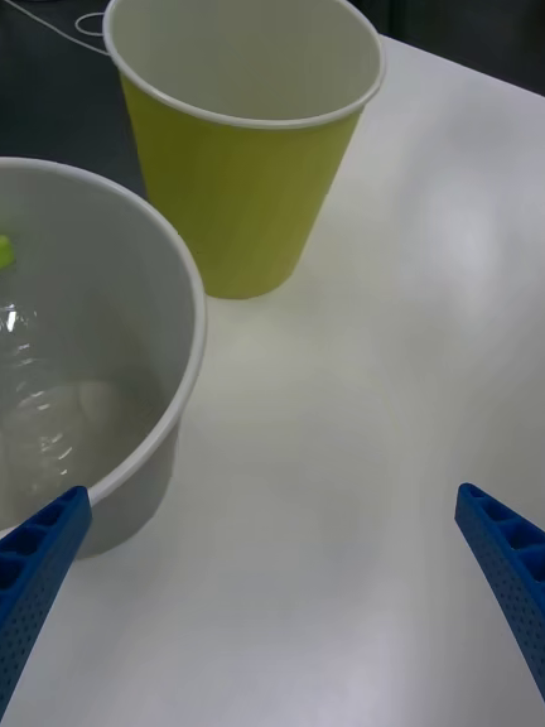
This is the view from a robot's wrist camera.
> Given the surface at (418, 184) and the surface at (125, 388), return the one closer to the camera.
It's the surface at (125, 388).
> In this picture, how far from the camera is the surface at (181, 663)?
36.6 cm.
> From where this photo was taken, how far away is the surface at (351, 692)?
It's 37.2 cm away.
